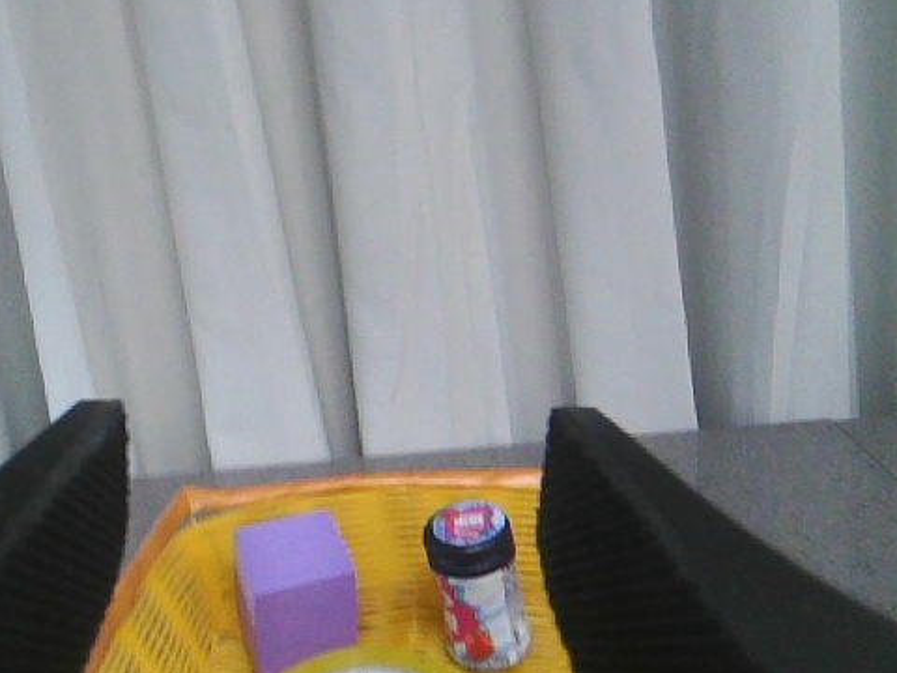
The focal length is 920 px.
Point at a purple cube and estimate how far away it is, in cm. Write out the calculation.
Position in the image: (296, 572)
Endpoints: (240, 604), (356, 582)
Span in pixels = √((356 - 240)² + (604 - 582)²) = 118 px
Actual span ≈ 6.5 cm
Distance from the camera = focal length · actual span / span in pixels = 920 · 6.5 / 118 = 50.7 cm
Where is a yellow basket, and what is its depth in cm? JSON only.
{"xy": [170, 655], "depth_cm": 50.5}
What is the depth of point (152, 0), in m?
0.693
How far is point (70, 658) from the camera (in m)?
0.090
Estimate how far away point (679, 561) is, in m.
0.073
